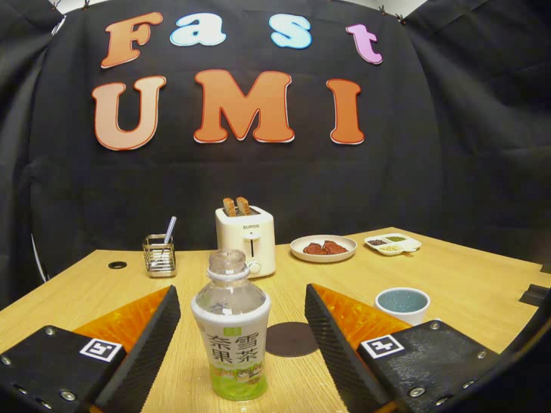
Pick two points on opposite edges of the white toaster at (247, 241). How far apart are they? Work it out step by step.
Real size ≈ 12.7 cm
Opposite edges: (218, 244), (274, 240)
Apparent size = √((274 - 218)² + (244 - 240)²) = 56 px
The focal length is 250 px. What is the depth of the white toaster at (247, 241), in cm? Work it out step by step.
Distance from the camera = focal length × real size / apparent size = 250 × 12.7 / 56 = 56.7 cm
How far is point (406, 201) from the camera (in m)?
0.916
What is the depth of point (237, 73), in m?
0.805
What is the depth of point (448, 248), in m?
0.511
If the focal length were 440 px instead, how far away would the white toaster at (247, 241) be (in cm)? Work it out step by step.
Distance from the camera = focal length × real size / apparent size = 440 × 12.7 / 56 = 99.8 cm
